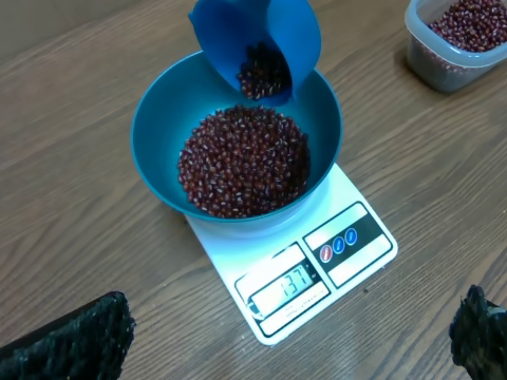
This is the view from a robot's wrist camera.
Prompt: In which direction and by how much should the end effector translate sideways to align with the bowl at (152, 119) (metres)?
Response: left by 0.124

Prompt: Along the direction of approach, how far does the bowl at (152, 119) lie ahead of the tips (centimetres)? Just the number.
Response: 21.6

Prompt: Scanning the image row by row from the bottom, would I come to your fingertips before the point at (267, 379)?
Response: no

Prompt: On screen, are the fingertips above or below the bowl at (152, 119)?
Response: below

